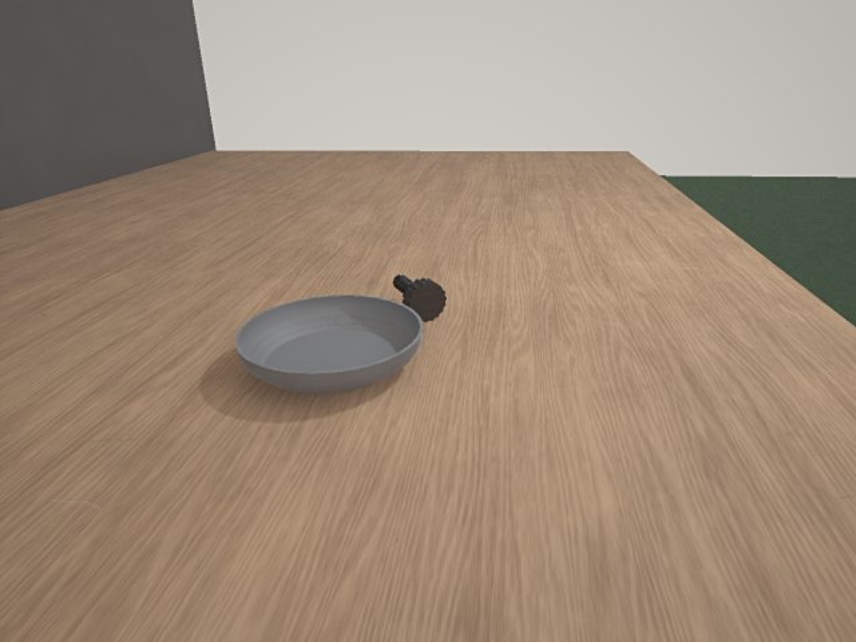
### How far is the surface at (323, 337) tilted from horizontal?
1°

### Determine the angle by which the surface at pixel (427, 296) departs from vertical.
0°

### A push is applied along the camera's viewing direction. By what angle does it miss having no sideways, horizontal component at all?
66°

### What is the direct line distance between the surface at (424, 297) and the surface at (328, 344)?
7.3cm

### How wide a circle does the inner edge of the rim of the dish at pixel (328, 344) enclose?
10.4cm

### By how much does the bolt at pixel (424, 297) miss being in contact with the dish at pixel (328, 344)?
1.4cm

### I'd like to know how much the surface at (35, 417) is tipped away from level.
0°

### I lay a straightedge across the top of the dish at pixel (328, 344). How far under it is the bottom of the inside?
1.9cm

